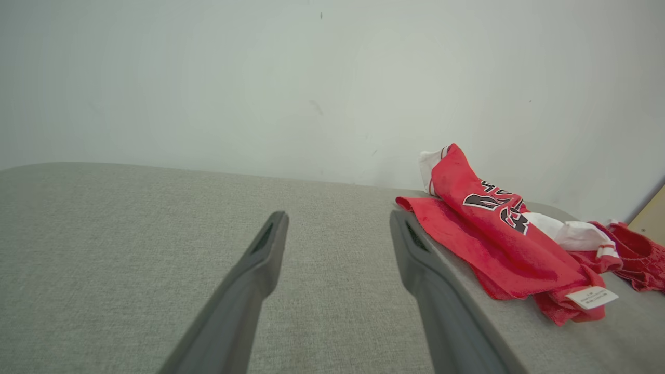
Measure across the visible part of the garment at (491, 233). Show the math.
True size ≈ 26.0 cm
Endpoints: (431, 173), (580, 321)
Size in pixels = sqrt((580 - 431)^2 + (321 - 173)^2) = 210 px
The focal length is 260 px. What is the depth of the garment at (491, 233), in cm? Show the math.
Depth = focal length * true size / size in pixels = 260 * 26.0 / 210 = 32.2 cm
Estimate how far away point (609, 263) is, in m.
0.251
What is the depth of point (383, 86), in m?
0.551
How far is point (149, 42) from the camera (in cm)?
42.8
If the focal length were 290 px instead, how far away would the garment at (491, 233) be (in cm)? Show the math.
Depth = focal length * true size / size in pixels = 290 * 26.0 / 210 = 35.9 cm
